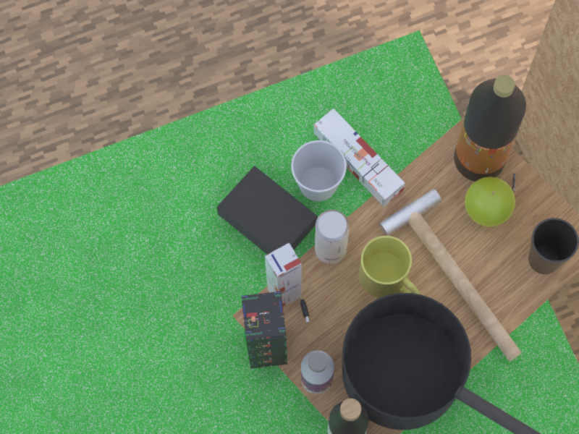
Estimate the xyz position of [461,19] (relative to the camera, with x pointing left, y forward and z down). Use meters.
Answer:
(-0.403, 3.272, -0.462)

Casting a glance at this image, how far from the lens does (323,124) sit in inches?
92.99

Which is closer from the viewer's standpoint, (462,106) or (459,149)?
(459,149)

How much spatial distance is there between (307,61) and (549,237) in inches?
43.07

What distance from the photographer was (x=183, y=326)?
7.527 ft

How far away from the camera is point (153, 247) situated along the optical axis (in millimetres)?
2338

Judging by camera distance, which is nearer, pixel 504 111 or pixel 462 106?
pixel 504 111

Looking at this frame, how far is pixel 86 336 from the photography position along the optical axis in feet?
7.514

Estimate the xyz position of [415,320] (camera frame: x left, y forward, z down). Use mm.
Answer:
(-206, 2288, 170)

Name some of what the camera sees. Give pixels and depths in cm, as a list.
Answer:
- box [266,213]: 231.0 cm
- pot [412,364]: 226.5 cm

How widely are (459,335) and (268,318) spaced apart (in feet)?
1.057

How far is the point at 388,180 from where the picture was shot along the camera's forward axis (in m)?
2.329

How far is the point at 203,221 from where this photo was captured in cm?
235.1

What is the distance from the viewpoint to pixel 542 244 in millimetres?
2325

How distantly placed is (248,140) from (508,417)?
25.89 inches

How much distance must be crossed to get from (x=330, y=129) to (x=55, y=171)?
47.5cm

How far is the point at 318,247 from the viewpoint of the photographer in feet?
7.423

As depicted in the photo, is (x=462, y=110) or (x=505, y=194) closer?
(x=505, y=194)
